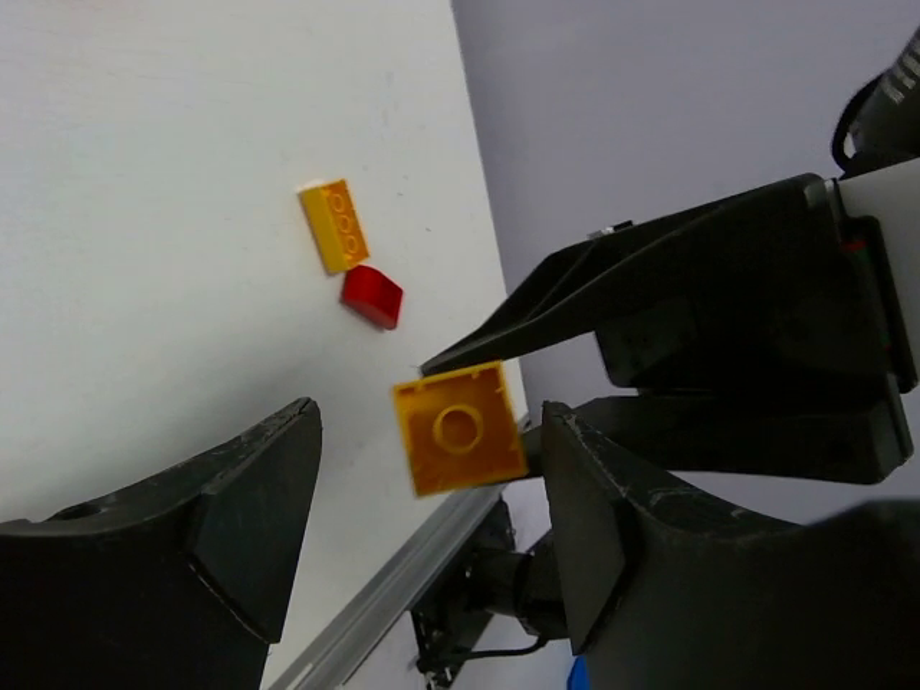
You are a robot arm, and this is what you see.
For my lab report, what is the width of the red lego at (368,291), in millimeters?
around 35 millimeters

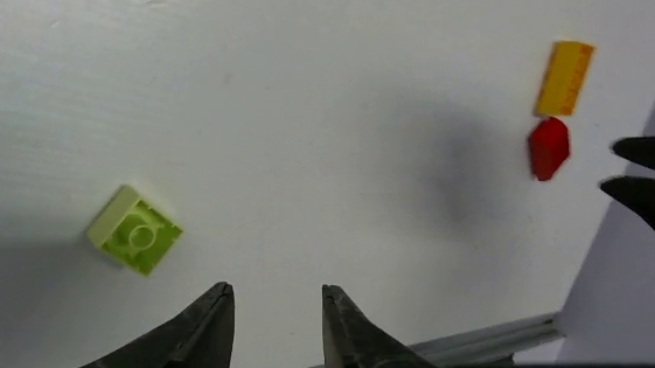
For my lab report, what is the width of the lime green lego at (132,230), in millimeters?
around 36 millimeters

